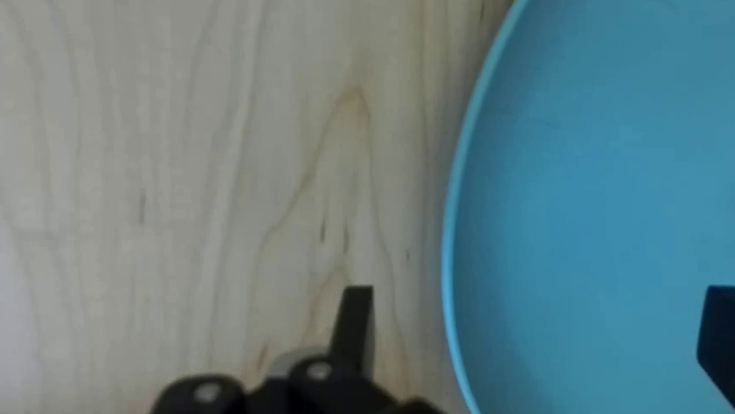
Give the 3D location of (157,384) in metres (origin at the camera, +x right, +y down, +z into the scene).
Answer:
(-0.057, 0.049, 0.176)

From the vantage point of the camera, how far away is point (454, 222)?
0.180m

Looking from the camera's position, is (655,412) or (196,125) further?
(655,412)

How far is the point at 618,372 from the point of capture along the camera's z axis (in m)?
0.229

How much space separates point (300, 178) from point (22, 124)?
6.4 cm

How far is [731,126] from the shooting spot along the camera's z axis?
21.5 centimetres

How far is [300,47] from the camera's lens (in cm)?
16.4

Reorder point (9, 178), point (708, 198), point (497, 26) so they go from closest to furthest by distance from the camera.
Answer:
1. point (9, 178)
2. point (497, 26)
3. point (708, 198)

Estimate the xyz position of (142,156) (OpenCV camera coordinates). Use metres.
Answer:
(-0.054, -0.012, 0.159)

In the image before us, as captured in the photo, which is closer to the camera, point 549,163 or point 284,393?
point 284,393

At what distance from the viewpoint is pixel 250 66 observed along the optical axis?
161mm

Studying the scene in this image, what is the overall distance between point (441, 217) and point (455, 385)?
0.063 meters

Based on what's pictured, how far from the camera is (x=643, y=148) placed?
20.5 cm

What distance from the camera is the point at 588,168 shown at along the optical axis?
0.199 m

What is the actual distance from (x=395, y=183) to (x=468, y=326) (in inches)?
2.05

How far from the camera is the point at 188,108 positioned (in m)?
0.159

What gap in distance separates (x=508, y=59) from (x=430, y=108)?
0.084 ft

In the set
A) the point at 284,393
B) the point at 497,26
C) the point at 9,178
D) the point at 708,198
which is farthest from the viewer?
the point at 708,198

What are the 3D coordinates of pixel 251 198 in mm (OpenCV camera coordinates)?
(-30, -2, 170)

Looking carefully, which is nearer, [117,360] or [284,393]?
[284,393]

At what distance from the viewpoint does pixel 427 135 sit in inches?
7.20

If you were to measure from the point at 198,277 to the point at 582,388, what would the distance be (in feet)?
0.470
